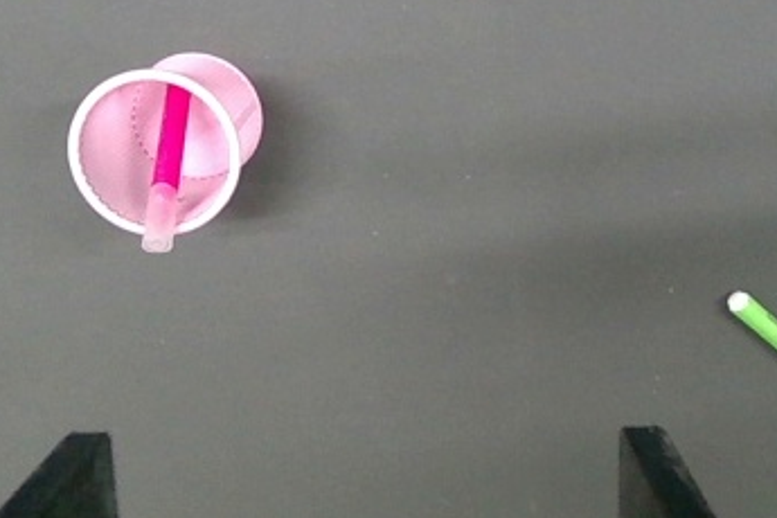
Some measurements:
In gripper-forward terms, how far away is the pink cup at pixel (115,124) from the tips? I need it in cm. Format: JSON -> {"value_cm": 34.6}
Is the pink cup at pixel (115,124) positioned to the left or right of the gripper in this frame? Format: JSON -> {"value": "left"}
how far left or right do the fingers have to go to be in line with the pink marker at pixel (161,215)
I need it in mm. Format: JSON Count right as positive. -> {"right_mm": -130}
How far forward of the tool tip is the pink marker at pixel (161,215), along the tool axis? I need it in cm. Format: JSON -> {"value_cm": 29.7}
